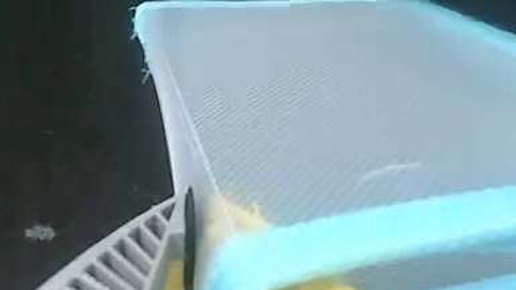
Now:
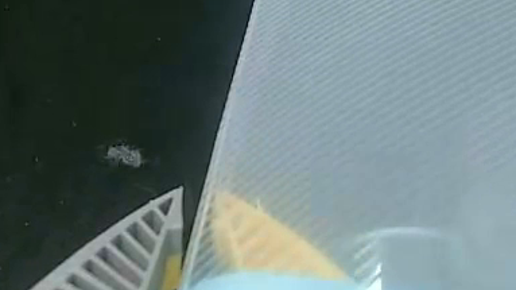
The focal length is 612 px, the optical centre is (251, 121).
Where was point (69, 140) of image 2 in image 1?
out of view
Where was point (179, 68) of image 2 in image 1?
[68, 151]
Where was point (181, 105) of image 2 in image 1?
[76, 181]
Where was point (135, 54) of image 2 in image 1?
[30, 150]
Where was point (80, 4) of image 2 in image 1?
out of view
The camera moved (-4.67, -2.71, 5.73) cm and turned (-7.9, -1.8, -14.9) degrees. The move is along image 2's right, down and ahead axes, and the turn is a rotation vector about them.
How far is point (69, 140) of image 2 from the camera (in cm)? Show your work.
Match in image 1: out of view, so can't triangulate
Estimated depth ≈ 23.7 cm
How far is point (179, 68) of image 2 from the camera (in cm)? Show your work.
Match in image 1: (68, 151)
Lens distortion: small
Corrected for the turn = (68, 151) rotated by (7.9, 1.8, 14.9) degrees = (97, 22)
Shift in x = 97 - 179 = -82 px
Pixels from centre = 97 - 251 = -154 px
Depth = (focal length × move right - pixels from centre × move ahead) / shift = (612 × (-4.67) - (-154) × 5.73) / (-82) = (-2858.04 - (-882.42)) / (-82) = -1975.62 / (-82) = 24.1 cm
